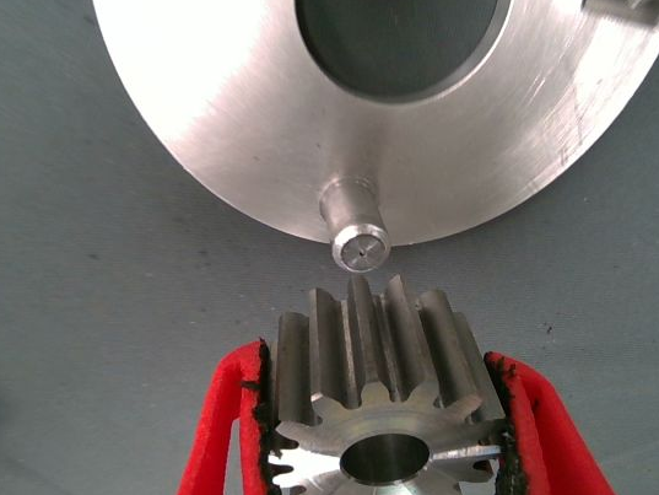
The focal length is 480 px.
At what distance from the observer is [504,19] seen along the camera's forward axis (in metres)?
0.121

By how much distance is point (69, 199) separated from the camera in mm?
138

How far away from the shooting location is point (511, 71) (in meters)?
0.128

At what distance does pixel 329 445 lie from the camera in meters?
0.079

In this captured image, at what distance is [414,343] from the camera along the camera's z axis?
7.8cm

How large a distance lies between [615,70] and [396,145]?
6.2 centimetres

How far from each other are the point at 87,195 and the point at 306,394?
97mm

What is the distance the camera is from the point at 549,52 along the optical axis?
0.126 m

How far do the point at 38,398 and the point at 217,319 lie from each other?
3.11 inches

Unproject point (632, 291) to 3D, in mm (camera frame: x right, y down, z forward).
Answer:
(119, 17, 188)

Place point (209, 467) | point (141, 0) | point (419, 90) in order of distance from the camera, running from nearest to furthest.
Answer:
1. point (209, 467)
2. point (141, 0)
3. point (419, 90)

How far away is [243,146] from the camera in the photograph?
0.130m

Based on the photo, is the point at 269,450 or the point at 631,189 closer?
the point at 269,450

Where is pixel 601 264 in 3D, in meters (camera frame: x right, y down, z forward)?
(0.102, 0.006, 0.178)

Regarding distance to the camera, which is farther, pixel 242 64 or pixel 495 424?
pixel 242 64

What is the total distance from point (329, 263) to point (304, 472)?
8.6cm

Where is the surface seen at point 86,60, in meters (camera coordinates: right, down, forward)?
(-0.060, -0.046, 0.118)

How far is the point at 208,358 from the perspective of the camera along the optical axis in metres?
0.179

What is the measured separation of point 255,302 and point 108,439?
0.095 metres

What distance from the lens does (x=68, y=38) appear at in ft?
0.377

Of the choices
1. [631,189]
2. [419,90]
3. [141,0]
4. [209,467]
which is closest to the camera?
[209,467]

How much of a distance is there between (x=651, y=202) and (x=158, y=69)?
0.163m

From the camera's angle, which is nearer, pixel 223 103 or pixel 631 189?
pixel 223 103
